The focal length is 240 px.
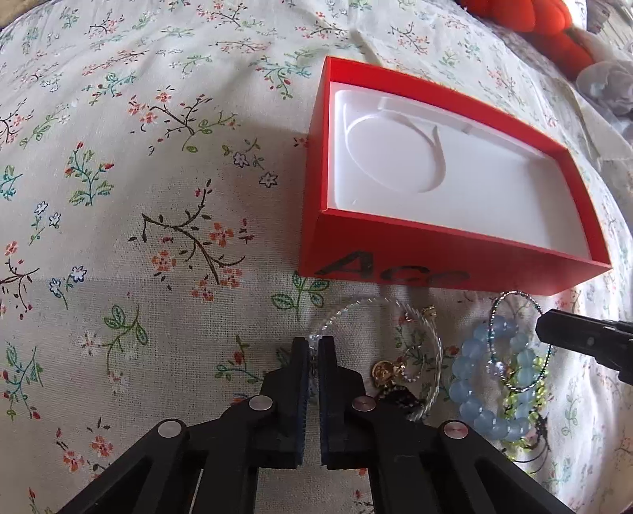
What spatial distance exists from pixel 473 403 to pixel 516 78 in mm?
462

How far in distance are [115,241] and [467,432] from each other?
15.5 cm

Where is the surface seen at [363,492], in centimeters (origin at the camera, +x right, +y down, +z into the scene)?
(2.1, 10.3, 10.2)

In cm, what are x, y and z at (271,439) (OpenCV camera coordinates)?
(-1.2, 4.6, 6.7)

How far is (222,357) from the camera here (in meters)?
0.114

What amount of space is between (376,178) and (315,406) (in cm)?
10.1

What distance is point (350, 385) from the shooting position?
90 millimetres

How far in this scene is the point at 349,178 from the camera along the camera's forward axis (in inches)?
4.52

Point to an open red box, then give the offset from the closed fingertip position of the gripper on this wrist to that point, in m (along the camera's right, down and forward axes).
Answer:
(427, 253), offset (0.041, -0.040, -0.027)

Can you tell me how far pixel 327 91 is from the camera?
104mm

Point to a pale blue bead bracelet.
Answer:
(470, 379)

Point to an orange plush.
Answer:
[526,23]

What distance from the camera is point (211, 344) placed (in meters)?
0.114

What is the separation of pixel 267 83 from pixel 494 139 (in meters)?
0.151

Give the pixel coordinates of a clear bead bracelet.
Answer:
(355, 305)

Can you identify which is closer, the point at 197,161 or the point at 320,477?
the point at 320,477

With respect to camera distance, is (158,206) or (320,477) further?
(158,206)

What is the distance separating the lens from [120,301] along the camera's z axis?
10.6cm

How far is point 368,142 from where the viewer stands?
0.127 m

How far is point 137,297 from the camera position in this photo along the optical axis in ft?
0.356

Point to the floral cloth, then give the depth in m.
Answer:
(138, 197), 0.123 m

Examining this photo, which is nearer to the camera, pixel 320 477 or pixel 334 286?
pixel 320 477
